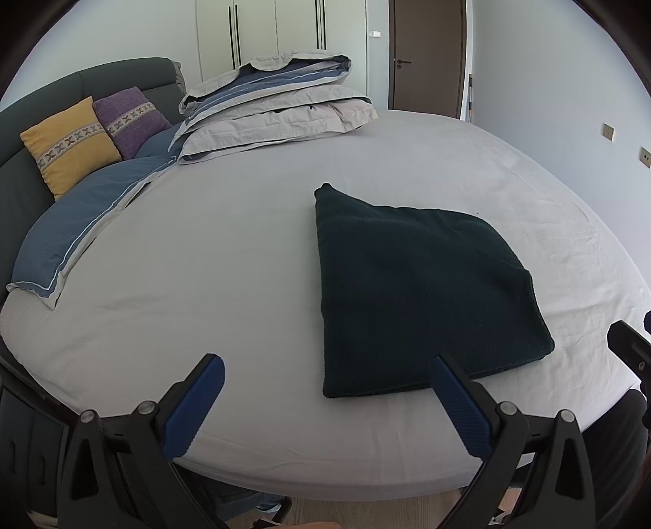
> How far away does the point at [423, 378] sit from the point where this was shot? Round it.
18 centimeters
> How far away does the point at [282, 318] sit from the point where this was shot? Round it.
25 centimeters
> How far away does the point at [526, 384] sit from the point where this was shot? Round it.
17 centimeters
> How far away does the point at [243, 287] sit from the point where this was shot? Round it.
28 centimeters
